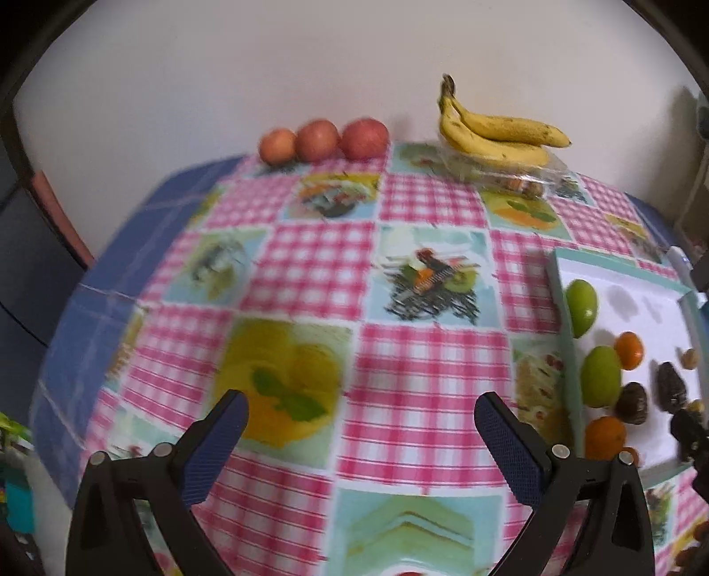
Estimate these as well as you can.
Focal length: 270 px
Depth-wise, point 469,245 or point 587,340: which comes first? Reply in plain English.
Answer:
Point 587,340, by the look of it.
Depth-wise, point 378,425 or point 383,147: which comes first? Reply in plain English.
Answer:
Point 378,425, by the look of it.
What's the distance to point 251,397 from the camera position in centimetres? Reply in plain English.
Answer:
About 19.4 cm from the camera.
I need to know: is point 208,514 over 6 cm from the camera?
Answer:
Yes.
